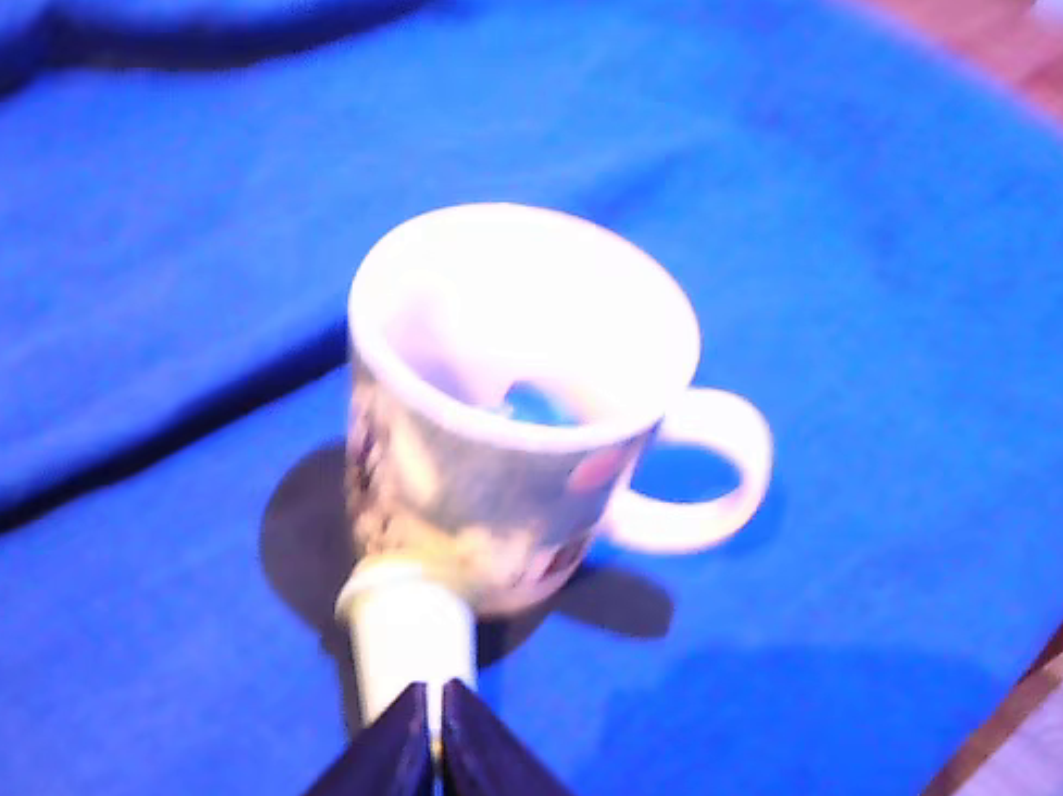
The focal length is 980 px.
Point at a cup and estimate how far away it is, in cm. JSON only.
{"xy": [481, 299], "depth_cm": 26.8}
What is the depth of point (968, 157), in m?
0.406
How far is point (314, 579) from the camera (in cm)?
27.0
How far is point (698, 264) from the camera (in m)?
0.375
